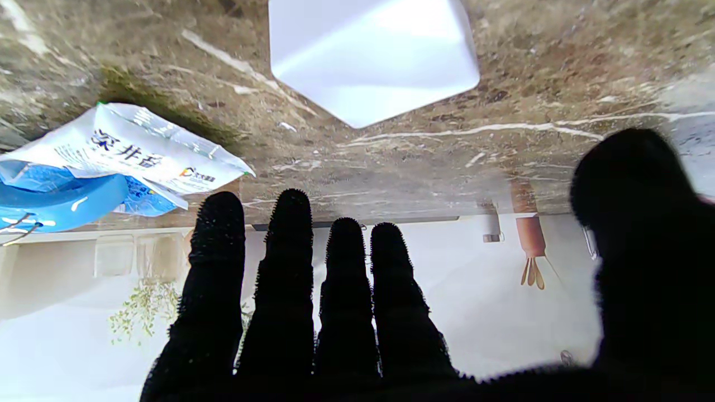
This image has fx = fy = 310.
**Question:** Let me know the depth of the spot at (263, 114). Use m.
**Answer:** 0.182 metres

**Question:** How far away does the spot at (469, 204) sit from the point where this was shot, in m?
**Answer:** 0.514 metres

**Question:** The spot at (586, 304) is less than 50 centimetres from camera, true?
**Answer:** no

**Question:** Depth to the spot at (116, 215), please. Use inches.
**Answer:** 16.4 inches

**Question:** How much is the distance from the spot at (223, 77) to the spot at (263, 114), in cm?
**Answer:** 3.8 centimetres

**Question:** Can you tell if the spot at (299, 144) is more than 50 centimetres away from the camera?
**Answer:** no

